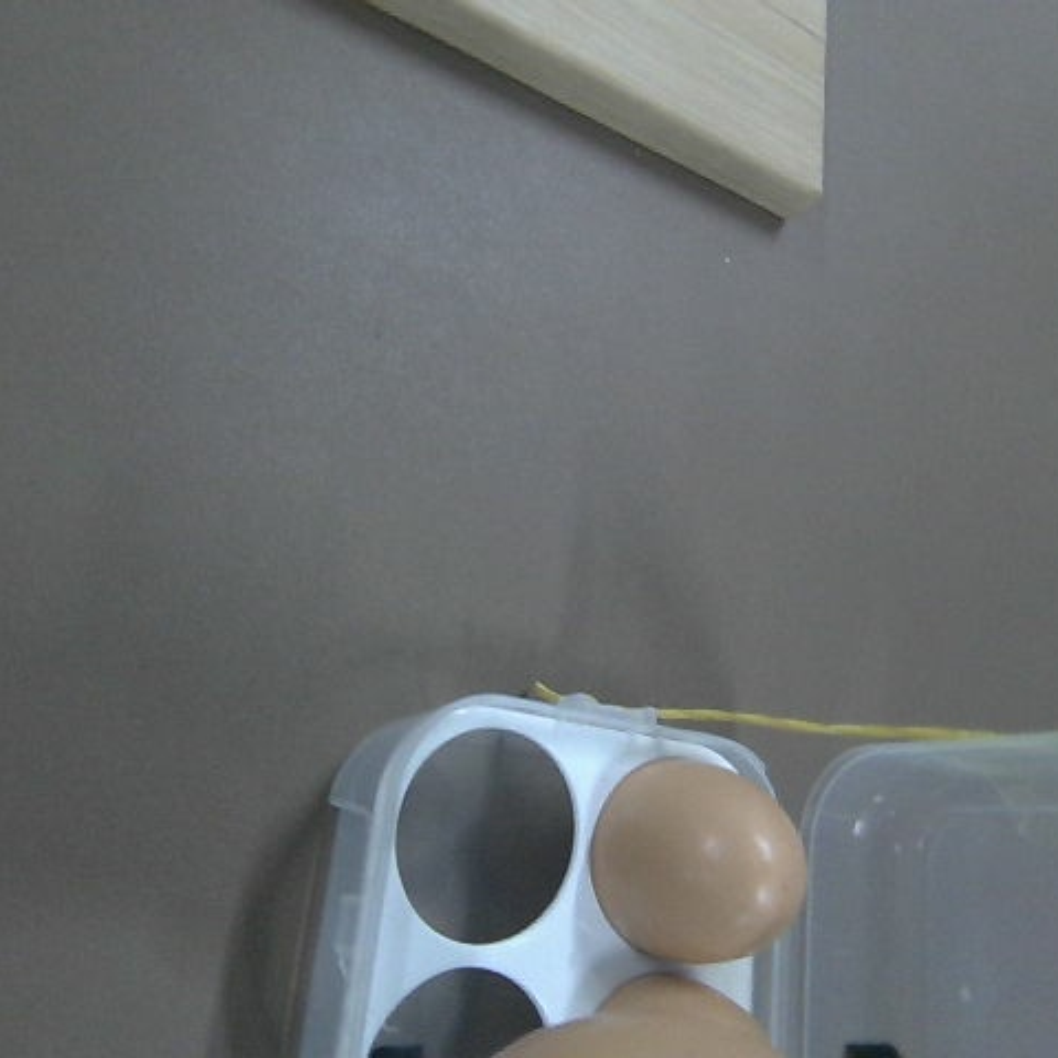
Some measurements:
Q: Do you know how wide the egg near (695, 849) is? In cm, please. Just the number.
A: 4.4
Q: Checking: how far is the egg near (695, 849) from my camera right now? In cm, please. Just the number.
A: 20.8
